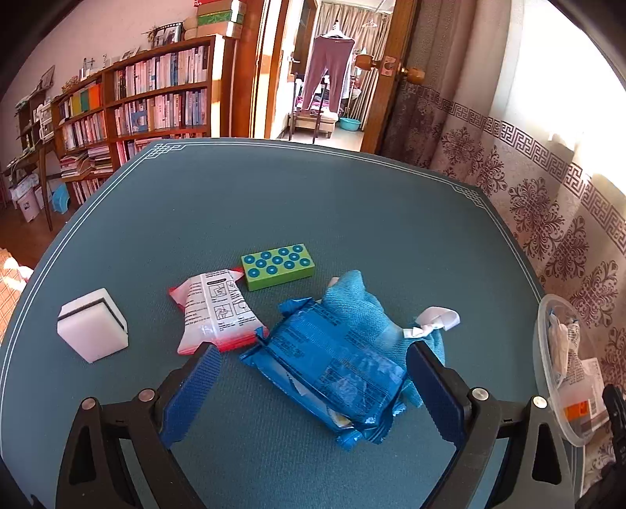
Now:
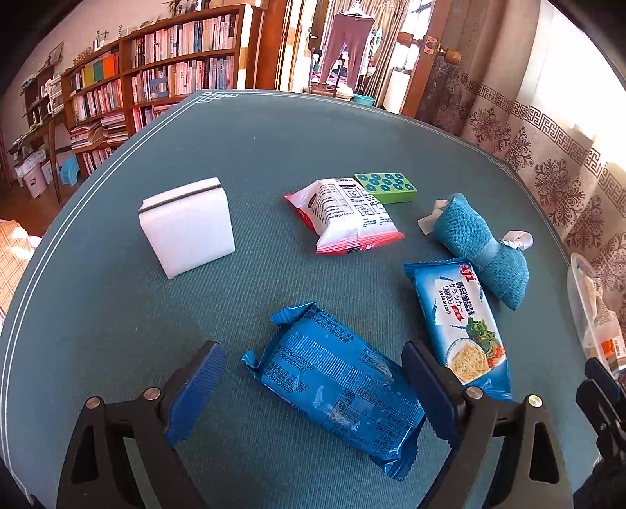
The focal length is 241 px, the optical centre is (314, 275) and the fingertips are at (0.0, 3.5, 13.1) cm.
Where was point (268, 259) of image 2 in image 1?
[151, 355]
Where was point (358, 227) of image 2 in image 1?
[214, 331]
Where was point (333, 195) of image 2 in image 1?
[195, 297]
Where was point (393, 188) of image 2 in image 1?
[281, 269]
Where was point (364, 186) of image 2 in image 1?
[246, 272]
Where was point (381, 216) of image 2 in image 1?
[241, 316]
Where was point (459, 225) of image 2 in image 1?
[338, 318]
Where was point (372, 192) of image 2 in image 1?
[252, 280]
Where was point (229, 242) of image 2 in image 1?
[122, 341]
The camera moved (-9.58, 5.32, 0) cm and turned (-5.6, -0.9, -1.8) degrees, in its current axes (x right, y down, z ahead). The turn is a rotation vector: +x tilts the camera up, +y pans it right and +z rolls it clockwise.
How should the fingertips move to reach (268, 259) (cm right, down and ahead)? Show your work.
Same point in image 1: (151, 355)
Lens distortion: too large to triangulate
Depth by eye: about 15.5 cm
Right of the camera = (x - centre x) * depth / focal length = (268 - 314) * 15.5 / 241 = -3.0 cm
Down from the camera = (y - centre y) * depth / focal length = (259 - 275) * 15.5 / 241 = -1.0 cm
From the fingertips = (right, down, depth) - fingertips = (-3.0, -1.0, 15.5) - (0.0, 3.5, 13.1) = (-3.0, -4.5, 2.4) cm
Would the fingertips close on that exact spot? no
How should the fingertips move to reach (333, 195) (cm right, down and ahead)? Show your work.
Same point in image 1: (195, 297)
Lens distortion: too large to triangulate
Depth by eye: about 16.0 cm
Right of the camera: about 1.3 cm
Down from the camera: about -5.5 cm
From the fingertips = (right, down, depth) - fingertips = (1.3, -5.5, 16.0) - (0.0, 3.5, 13.1) = (1.3, -9.0, 2.9) cm
Would the fingertips close on that exact spot? no
